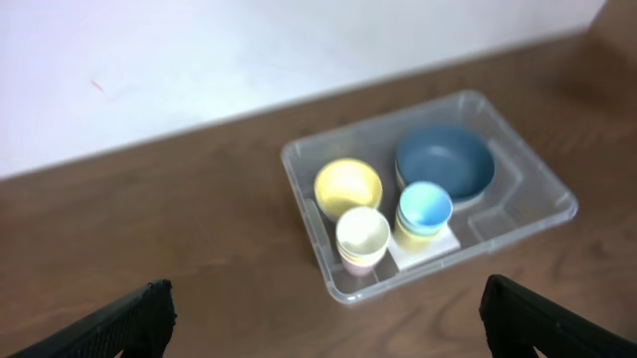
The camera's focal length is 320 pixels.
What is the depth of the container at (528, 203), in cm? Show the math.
Actual size: about 28.4 cm
Opposite edges: (404, 109), (457, 262)
Size in the image = sqrt((457 - 404)^2 + (262 - 109)^2) = 162 px
Depth = focal length * actual size / size in the image = 320 * 28.4 / 162 = 56.1 cm
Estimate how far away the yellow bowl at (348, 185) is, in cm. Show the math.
Actual size: about 12.2 cm
Opposite edges: (316, 195), (379, 177)
Size in the image = sqrt((379 - 316)^2 + (195 - 177)^2) = 66 px
Depth = focal length * actual size / size in the image = 320 * 12.2 / 66 = 59.2 cm
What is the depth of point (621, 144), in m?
0.70
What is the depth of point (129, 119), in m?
0.70
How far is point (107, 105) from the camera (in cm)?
65.8
